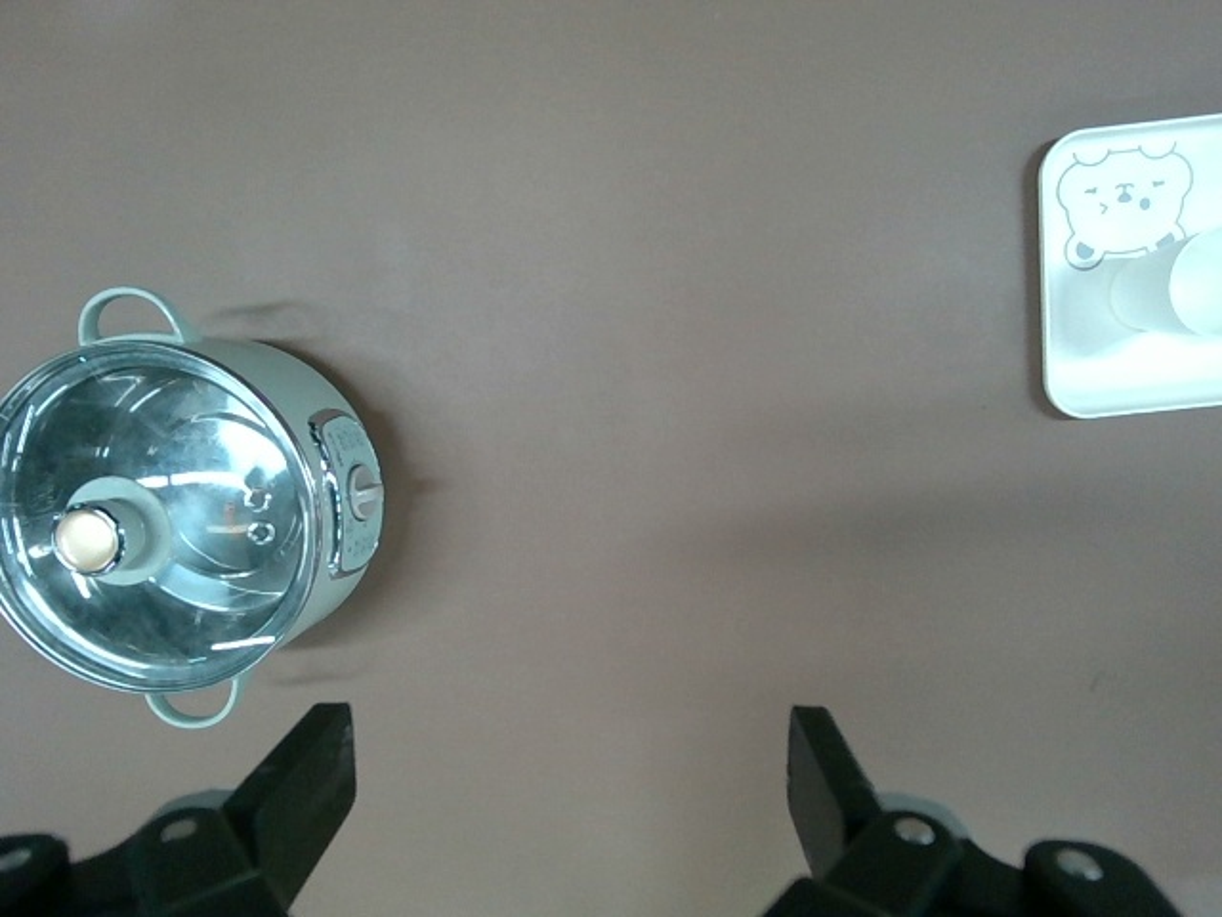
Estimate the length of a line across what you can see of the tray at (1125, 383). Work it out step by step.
Actual size ≈ 22.2 cm
Edge pixels: (1130, 125), (1130, 413)
Size in pixels = 413 - 125 = 288 px
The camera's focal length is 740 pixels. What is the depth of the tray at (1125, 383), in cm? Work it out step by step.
Depth = focal length · actual size / size in pixels = 740 · 22.2 / 288 = 57.0 cm
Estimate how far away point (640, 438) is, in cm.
61.1
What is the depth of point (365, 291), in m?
0.602
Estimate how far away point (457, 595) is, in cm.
63.3
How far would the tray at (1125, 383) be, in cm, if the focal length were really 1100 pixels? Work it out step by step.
Depth = focal length · actual size / size in pixels = 1100 · 22.2 / 288 = 84.8 cm
